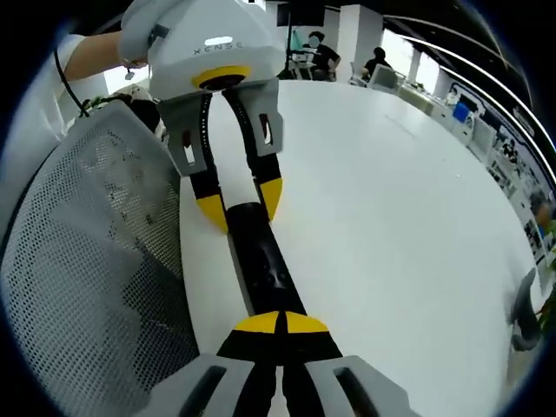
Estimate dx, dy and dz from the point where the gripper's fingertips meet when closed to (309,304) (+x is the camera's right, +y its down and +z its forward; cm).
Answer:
(1.5, 1.3, 1.4)

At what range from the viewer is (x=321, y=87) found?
587mm

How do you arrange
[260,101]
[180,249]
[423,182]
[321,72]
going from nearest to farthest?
[260,101]
[180,249]
[423,182]
[321,72]

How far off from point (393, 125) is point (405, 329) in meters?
0.512

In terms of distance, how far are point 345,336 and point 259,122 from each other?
0.184 metres

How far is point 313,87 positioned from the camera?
0.573m

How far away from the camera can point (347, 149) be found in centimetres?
28.1

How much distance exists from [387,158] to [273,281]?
0.296 meters

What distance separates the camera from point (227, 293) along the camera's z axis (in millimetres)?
145

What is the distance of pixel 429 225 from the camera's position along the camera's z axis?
0.193m

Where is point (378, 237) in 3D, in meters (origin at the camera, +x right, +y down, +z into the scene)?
(0.110, 0.016, 0.181)

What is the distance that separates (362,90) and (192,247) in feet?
3.222

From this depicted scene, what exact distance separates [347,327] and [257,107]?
18.9 cm

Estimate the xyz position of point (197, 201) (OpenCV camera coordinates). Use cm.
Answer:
(-7.0, -1.9, 14.7)

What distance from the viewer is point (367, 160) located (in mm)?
267

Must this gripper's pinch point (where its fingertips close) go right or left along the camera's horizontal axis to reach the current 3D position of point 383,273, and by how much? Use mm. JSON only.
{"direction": "right", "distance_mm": 93}

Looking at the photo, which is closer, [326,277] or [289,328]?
[289,328]

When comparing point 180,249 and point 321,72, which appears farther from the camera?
point 321,72

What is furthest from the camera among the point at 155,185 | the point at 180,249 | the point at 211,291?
the point at 155,185

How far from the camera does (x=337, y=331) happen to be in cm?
12.7

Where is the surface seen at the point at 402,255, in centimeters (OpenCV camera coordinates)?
(13.7, 3.7, 16.7)

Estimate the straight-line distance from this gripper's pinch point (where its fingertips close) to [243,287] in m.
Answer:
0.047

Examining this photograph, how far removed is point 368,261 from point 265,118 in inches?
6.29

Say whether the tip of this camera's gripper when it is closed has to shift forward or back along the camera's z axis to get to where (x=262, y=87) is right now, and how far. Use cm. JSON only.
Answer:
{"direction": "back", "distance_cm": 2.3}

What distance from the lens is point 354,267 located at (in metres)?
0.162

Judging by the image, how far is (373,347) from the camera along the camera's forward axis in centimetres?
11.6

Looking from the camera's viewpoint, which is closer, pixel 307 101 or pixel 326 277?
pixel 326 277
